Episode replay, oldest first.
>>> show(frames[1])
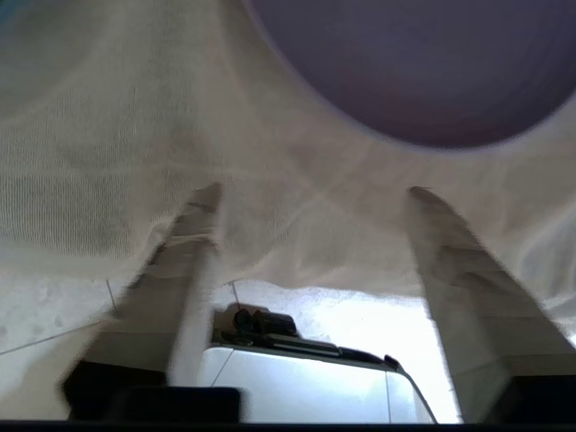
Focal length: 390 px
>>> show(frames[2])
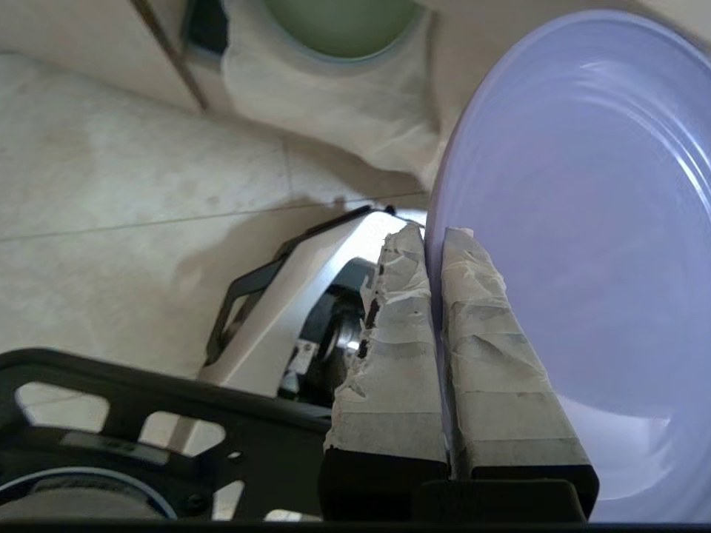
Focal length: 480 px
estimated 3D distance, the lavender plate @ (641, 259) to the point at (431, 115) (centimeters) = 44
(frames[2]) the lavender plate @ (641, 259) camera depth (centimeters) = 18
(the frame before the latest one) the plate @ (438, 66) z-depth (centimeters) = 18
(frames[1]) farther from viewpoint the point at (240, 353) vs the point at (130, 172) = point at (240, 353)
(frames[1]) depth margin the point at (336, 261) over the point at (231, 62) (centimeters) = 3
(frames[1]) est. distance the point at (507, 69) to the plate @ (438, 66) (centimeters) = 4
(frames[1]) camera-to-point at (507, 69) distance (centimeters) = 19
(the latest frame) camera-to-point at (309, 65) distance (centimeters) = 54
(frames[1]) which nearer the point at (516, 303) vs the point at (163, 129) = point at (516, 303)
